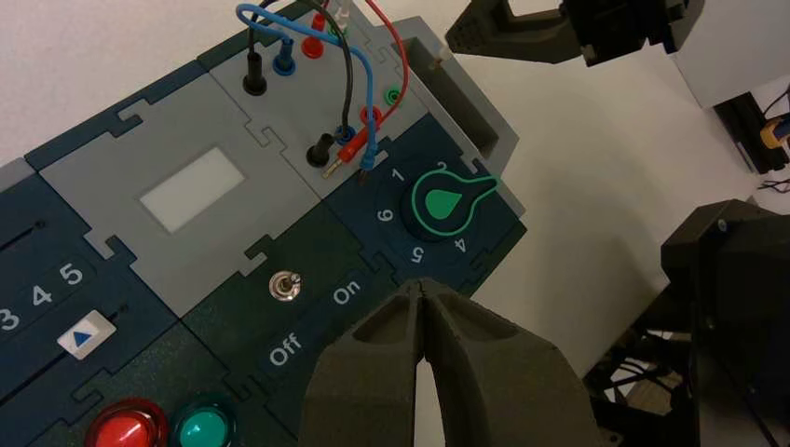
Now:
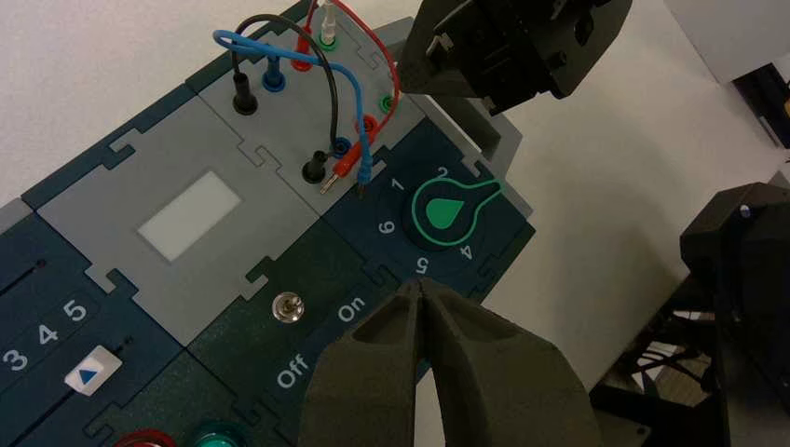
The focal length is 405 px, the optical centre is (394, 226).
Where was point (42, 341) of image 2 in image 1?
[35, 302]
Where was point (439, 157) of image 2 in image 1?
[439, 152]
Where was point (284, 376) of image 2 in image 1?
[277, 354]
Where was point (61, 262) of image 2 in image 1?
[60, 224]
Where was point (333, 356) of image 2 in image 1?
on the gripper
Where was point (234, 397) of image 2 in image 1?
[226, 371]
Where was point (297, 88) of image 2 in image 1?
[306, 74]
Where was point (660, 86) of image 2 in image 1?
[647, 105]
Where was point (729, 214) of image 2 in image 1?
[708, 227]
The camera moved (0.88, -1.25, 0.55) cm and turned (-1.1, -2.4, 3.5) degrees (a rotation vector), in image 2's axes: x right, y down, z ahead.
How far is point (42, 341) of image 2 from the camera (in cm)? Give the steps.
In image 1: (35, 302)
Lens distortion: small
Without the rotation = (35, 302) rotated by (1.1, 2.4, -3.5) degrees = (70, 312)
Shift in y = 312 - 341 = -29 px
Pixels from centre = 312 - 226 = 86 px
Depth = (focal length · move down - pixels from centre · move ahead) / shift = (405 · (-1.25) - 86 · 0.55) / (-29) = (-506.25 - 47.3) / (-29) = -553.55 / (-29) = 19.1 cm
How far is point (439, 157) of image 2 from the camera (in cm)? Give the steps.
In image 1: (439, 152)
Lens distortion: small
Without the rotation = (439, 152) rotated by (1.1, 2.4, -3.5) degrees = (452, 140)
Shift in y = 140 - 157 = -17 px
Pixels from centre = 140 - 226 = -86 px
Depth = (focal length · move down - pixels from centre · move ahead) / shift = (405 · (-1.25) - (-86) · 0.55) / (-17) = (-506.25 - (-47.3)) / (-17) = -458.95 / (-17) = 27.0 cm
